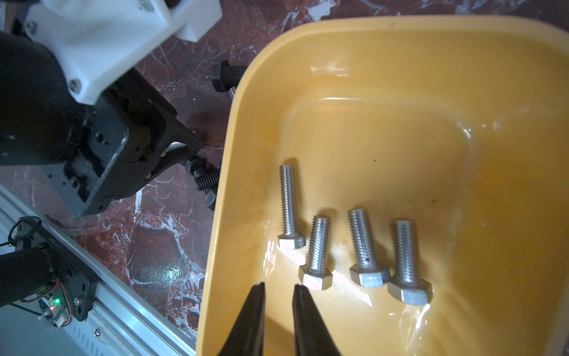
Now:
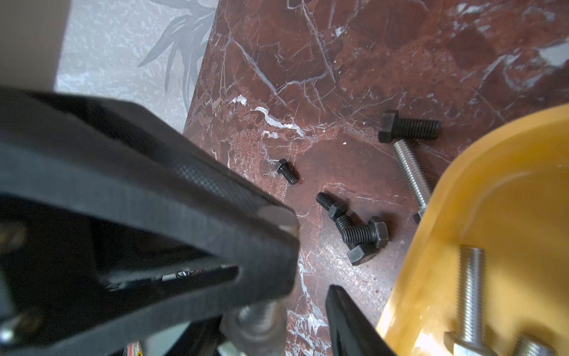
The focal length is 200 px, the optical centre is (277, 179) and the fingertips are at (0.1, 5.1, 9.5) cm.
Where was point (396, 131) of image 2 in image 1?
[225, 78]
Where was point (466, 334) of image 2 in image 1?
[288, 230]
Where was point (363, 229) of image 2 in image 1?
[214, 174]
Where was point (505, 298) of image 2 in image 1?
[309, 198]
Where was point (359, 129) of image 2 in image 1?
[204, 83]
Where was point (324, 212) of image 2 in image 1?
[185, 170]
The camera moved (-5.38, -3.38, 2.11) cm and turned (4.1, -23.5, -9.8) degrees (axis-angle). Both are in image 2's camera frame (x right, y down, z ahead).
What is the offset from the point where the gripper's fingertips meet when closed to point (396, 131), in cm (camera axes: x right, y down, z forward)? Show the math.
Match in image 1: (225, 78)
Lens distortion: small
Corrected for the turn = (225, 78) rotated by (-4.1, 23.5, 9.8) degrees = (325, 96)
Parallax in x = 325 - 396 = -71 px
Pixels from centre = 325 - 277 = 48 px
Depth = (focal length · move right - pixels from centre · move ahead) / parallax = (200 · (-5.38) - 48 · 2.11) / (-71) = (-1076 - 101.28) / (-71) = -1177.28 / (-71) = 16.6 cm
Right of the camera ≈ 9.9 cm
Down from the camera ≈ -3.7 cm
Offset = (right, down, depth) - fingertips = (9.9, -3.7, 16.6) - (0.1, 5.1, 9.5) = (9.8, -8.8, 7.1) cm
Would the fingertips close on that exact spot? no
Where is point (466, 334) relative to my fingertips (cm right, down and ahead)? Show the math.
Match in image 1: (288, 230)
Lens distortion: small
Corrected for the turn = (288, 230) rotated by (-4.1, 23.5, 9.8) degrees = (366, 261)
Parallax in x = 366 - 466 = -100 px
Pixels from centre = 366 - 277 = 89 px
Depth = (focal length · move right - pixels from centre · move ahead) / parallax = (200 · (-5.38) - 89 · 2.11) / (-100) = (-1076 - 187.79) / (-100) = -1263.79 / (-100) = 12.6 cm
Right of the camera ≈ 12.0 cm
Down from the camera ≈ 9.1 cm
Offset = (right, down, depth) - fingertips = (12.0, 9.1, 12.6) - (0.1, 5.1, 9.5) = (11.9, 4.0, 3.1) cm
Would the fingertips close on that exact spot? no
